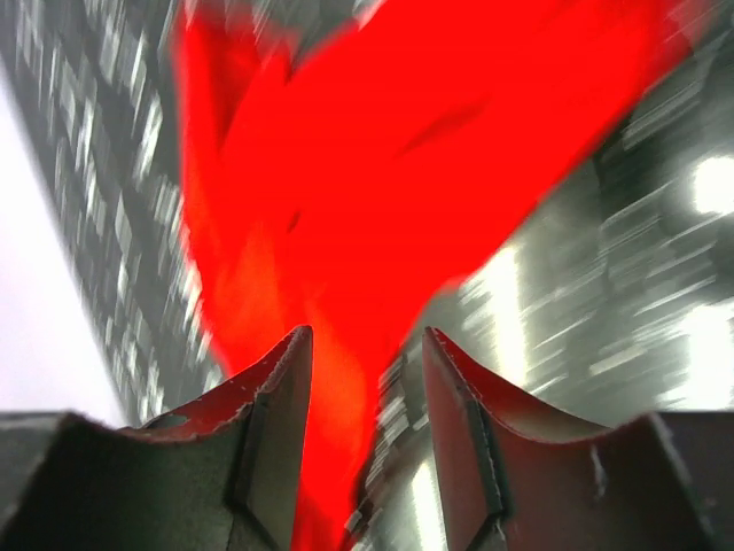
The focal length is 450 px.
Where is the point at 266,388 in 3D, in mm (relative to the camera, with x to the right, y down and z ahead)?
(-22, 23, 94)

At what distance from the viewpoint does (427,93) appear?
231 millimetres

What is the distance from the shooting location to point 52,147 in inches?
19.32

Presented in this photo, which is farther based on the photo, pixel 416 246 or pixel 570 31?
pixel 416 246

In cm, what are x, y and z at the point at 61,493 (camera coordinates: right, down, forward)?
(-2.4, 1.7, 3.5)

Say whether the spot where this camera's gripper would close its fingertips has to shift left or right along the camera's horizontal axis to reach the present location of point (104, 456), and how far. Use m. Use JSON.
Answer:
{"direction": "left", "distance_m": 0.022}

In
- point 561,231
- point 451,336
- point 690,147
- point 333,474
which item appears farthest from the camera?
point 333,474

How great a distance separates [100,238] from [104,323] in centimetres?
12.1

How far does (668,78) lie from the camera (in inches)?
7.52

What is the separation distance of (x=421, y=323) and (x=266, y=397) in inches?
8.60

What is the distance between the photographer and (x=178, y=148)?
377 mm

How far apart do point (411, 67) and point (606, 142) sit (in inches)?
4.09

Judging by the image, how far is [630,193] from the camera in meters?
0.212

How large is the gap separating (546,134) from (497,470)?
18.4cm

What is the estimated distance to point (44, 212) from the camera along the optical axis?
1.823 feet

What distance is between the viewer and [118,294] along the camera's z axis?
20.26 inches

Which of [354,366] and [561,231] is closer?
[561,231]

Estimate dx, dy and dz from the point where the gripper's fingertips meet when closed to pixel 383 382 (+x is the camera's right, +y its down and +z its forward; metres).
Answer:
(0.011, 0.055, 0.180)

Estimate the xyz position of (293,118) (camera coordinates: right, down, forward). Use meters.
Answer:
(-0.047, -0.096, 0.267)

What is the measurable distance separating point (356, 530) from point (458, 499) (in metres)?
0.372

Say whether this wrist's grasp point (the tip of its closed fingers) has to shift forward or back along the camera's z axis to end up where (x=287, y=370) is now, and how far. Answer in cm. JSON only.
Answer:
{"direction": "back", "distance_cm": 4.3}

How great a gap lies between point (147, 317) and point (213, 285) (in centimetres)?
18.2

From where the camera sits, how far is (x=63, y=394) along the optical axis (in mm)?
594

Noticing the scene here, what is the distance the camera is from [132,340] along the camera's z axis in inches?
20.89

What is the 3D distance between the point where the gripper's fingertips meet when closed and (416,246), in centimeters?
12.0

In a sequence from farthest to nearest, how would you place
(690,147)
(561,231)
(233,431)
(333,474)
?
(333,474)
(561,231)
(690,147)
(233,431)

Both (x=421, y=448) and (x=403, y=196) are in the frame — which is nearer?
(x=403, y=196)
